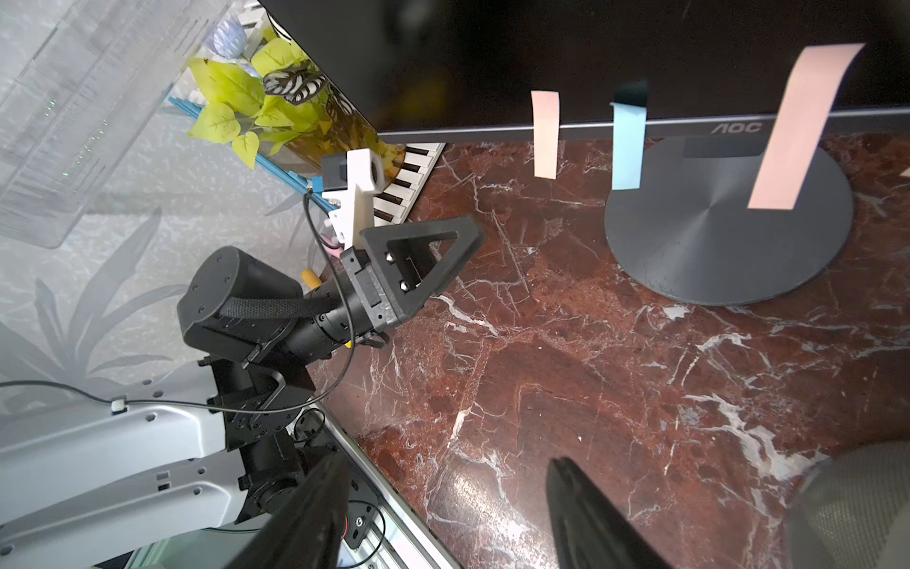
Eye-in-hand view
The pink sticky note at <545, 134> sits 24 centimeters from the gripper's fingertips.
